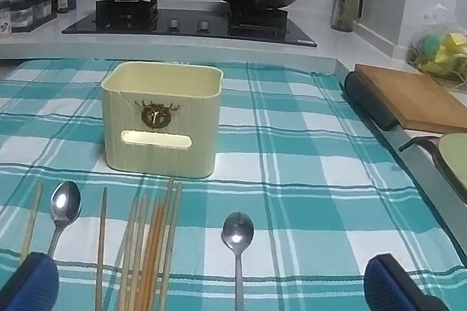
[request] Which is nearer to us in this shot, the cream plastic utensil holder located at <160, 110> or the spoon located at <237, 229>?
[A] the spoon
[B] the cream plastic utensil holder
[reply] A
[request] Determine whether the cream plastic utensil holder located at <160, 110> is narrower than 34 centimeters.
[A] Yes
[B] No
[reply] A
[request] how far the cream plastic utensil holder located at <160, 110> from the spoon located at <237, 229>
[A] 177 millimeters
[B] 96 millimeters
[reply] A
